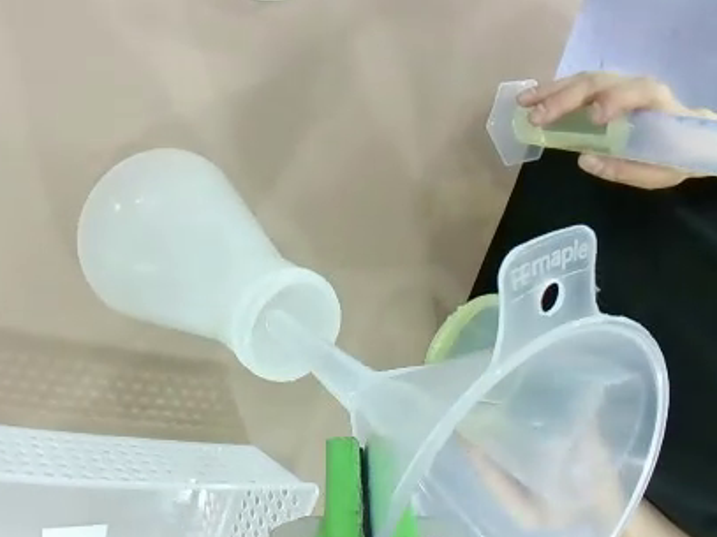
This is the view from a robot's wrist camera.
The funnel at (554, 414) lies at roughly 15.8 centimeters from the camera.
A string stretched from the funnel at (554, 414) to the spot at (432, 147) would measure 36.4 centimeters.
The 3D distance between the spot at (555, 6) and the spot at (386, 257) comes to 28.3 centimeters.
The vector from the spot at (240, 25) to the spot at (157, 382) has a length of 23.9 centimeters.
